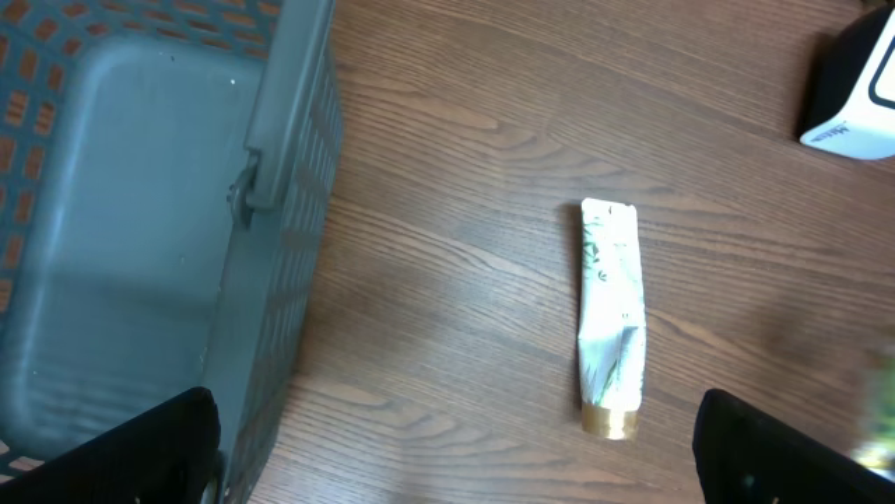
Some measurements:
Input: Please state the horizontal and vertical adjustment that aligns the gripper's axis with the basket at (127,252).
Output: 11 inches left / 4 inches down.
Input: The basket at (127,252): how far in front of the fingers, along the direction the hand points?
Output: 11 inches.
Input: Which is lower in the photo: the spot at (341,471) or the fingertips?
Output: The spot at (341,471).
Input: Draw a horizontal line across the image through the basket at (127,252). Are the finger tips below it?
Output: Yes.
